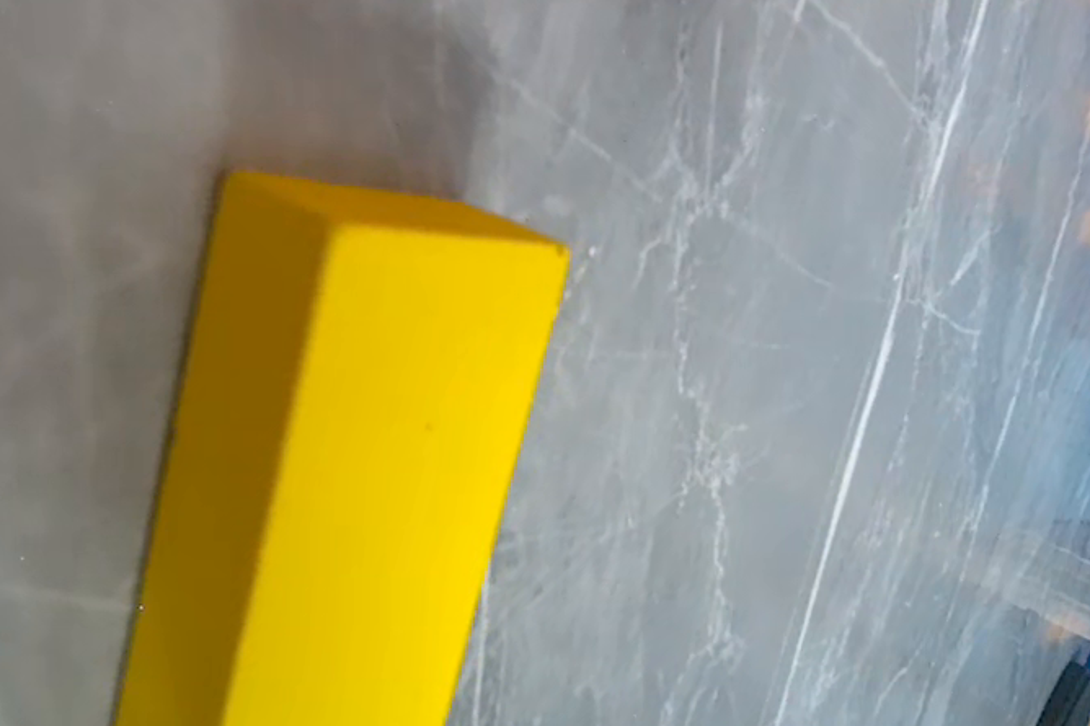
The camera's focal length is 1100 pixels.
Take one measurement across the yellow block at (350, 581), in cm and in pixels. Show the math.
Physical span ≈ 3.1 cm
Opposite edges: (152, 541), (475, 606)
Apparent span = √((475 − 152)² + (606 − 541)²) = 329 px
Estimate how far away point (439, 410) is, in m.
0.09
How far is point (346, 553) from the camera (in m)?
0.09
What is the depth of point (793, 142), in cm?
16.1
